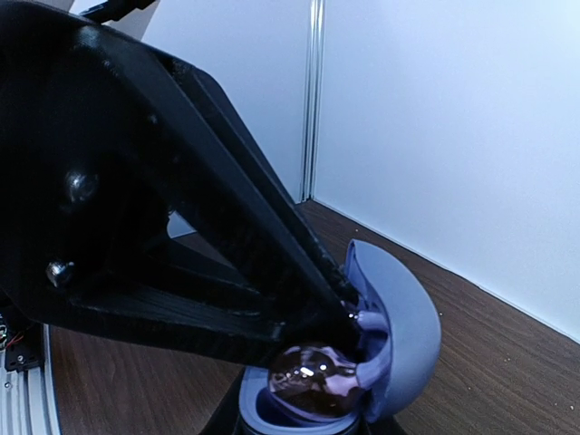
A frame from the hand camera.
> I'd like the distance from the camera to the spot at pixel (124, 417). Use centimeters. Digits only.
26.7
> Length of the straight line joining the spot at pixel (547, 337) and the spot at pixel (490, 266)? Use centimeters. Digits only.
18.8
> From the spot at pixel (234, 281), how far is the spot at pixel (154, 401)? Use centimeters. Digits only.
33.4
